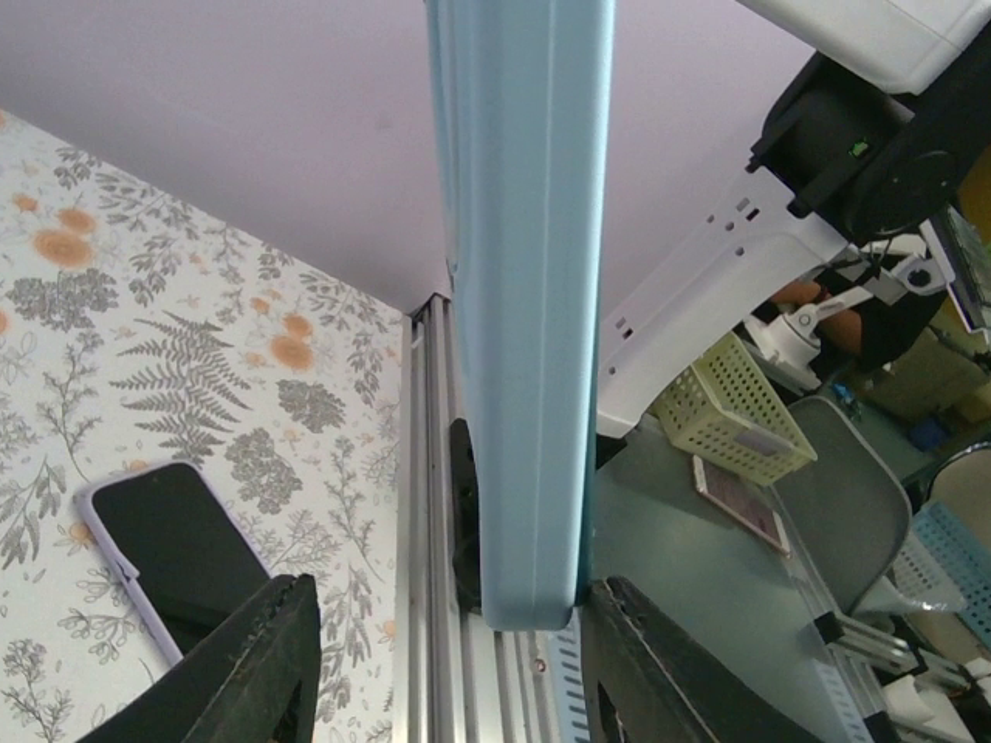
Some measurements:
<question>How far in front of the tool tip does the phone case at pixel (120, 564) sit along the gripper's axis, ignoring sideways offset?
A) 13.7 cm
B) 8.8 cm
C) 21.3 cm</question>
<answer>C)</answer>
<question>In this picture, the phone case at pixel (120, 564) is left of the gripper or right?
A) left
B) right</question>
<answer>A)</answer>
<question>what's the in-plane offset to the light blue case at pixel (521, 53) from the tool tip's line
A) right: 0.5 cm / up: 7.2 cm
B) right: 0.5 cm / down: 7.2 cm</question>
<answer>A)</answer>
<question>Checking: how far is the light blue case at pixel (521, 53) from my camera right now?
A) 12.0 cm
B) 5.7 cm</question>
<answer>B)</answer>
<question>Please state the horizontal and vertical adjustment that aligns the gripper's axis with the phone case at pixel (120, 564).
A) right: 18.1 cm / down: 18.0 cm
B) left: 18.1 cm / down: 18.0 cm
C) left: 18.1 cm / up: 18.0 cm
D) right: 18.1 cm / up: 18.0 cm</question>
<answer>B)</answer>
